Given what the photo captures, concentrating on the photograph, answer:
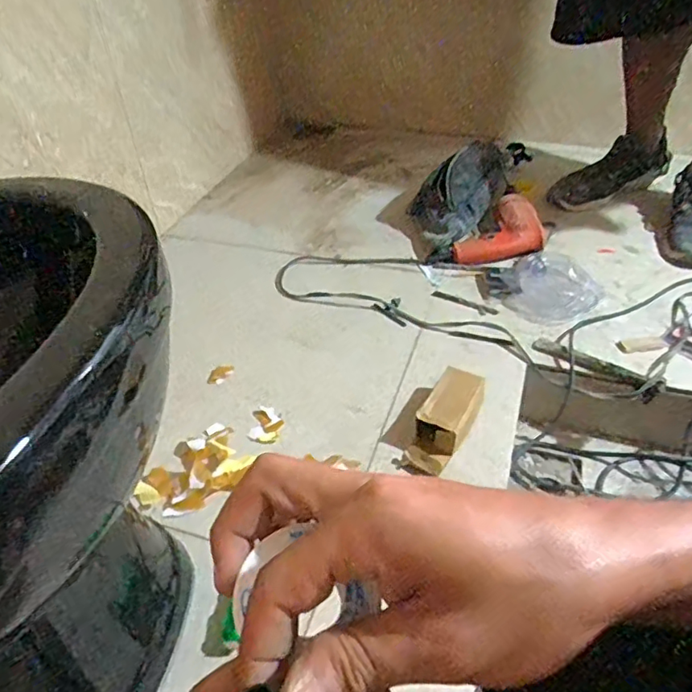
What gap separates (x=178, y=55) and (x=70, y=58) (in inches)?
11.82

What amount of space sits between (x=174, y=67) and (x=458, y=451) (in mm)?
972

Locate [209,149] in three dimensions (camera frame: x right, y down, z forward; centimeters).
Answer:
(-31.2, -45.0, 130.0)

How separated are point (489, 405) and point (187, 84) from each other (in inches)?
37.23

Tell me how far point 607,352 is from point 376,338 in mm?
342

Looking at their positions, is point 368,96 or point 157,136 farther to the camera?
point 368,96

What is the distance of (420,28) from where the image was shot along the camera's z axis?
1.387 m

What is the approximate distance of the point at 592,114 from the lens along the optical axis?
119.6cm

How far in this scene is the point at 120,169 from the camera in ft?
3.501

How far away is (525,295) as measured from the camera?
93.6 cm

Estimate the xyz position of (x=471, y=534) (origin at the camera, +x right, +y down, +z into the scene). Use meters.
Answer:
(0.038, 0.058, 0.174)

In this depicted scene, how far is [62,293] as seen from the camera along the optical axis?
0.474 metres

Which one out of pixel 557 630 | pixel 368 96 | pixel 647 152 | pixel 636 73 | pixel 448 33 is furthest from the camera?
pixel 368 96

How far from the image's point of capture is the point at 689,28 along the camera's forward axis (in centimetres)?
90.8

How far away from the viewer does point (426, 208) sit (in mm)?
1105

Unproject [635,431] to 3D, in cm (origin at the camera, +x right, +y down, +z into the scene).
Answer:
(41.3, 12.2, 81.2)

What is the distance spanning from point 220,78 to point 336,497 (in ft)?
4.332

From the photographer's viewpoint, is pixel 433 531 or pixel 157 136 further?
pixel 157 136

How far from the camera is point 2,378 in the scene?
464mm

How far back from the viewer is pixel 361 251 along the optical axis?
1.102 metres

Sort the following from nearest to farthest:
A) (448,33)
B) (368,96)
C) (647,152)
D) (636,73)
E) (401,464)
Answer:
(401,464), (636,73), (647,152), (448,33), (368,96)

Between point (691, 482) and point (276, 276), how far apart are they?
0.732m

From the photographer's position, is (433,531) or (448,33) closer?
(433,531)
